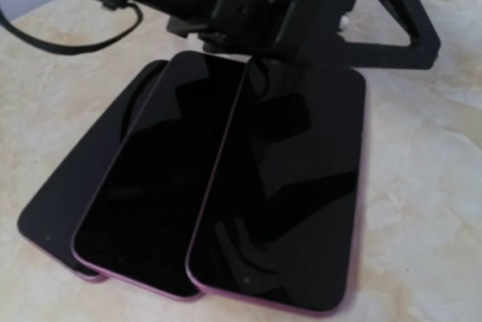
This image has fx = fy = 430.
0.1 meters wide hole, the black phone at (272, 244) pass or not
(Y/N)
Y
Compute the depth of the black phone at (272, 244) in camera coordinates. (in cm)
18.9 centimeters
